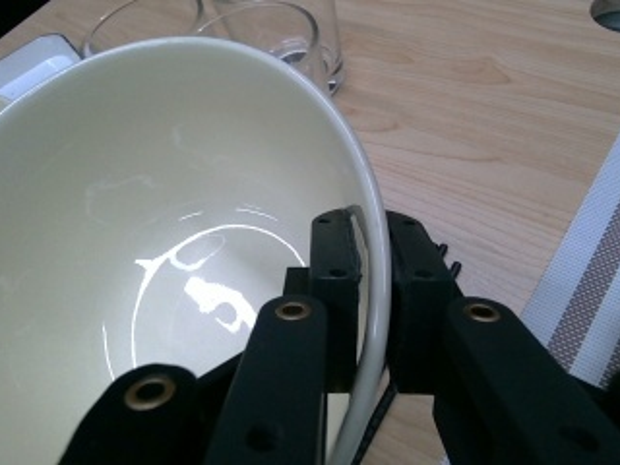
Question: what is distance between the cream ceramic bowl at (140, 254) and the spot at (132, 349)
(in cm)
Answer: 4.1 cm

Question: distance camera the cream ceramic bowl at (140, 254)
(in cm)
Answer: 19.2 cm

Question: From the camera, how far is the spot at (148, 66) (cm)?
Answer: 14.5 cm

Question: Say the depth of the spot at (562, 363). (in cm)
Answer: 17.2 cm

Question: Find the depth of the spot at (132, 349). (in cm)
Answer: 18.3 cm

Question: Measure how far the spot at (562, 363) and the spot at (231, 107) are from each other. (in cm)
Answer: 16.9 cm

